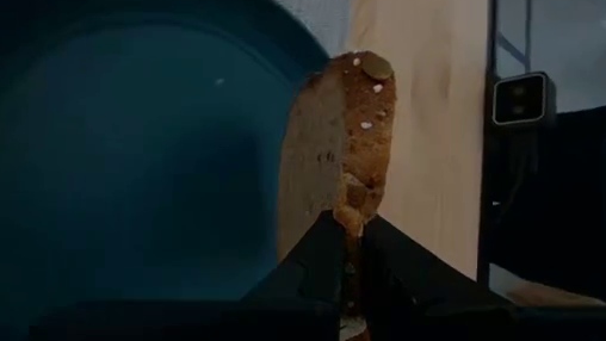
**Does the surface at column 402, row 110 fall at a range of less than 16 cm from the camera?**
No

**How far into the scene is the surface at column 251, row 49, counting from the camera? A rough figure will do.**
21 cm

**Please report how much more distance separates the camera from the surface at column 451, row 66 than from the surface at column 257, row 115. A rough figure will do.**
12 cm

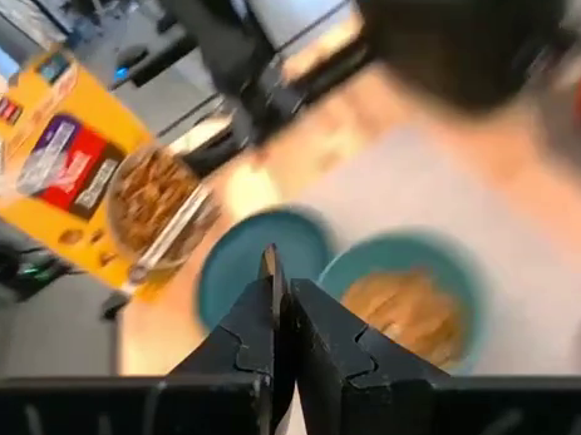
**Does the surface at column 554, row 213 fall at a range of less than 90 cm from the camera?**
Yes

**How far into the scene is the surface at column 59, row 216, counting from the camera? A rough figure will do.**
49 cm

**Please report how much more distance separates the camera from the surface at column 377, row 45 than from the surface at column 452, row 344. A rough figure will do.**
25 cm

